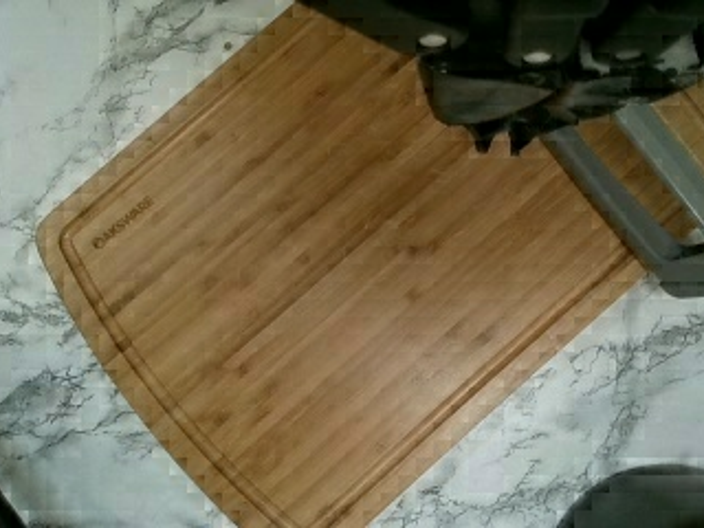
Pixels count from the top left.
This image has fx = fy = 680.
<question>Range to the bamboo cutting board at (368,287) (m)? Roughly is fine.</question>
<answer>Roughly 0.44 meters from the viewpoint.</answer>
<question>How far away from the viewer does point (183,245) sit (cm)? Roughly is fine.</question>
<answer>The depth is 46 centimeters.</answer>
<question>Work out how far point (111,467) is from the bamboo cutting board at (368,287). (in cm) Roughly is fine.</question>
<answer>The distance is about 21 centimeters.</answer>
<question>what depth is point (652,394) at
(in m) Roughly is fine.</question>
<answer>That's 0.43 meters.</answer>
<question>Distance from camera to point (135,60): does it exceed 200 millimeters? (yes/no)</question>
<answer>yes</answer>
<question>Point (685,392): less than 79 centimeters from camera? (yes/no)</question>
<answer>yes</answer>
